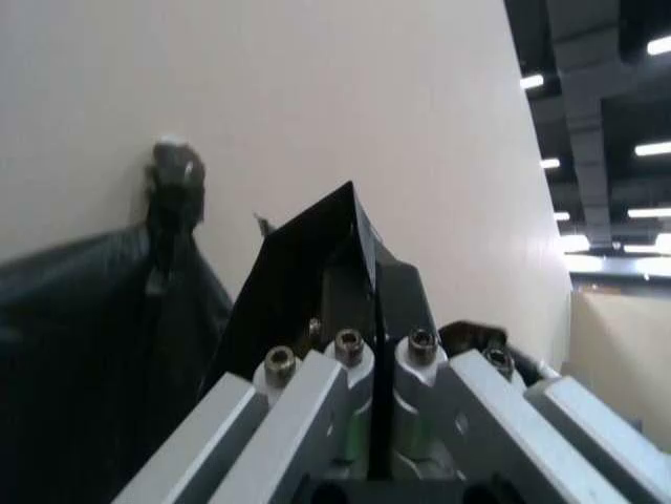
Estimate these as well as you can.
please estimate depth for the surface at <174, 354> 38.7 centimetres.
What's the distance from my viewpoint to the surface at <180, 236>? 40.0 centimetres.
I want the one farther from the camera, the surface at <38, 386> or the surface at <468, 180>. The surface at <468, 180>.
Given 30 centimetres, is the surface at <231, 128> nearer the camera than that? No.
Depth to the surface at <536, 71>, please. 377.5 centimetres.
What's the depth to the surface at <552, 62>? 362.6 centimetres.
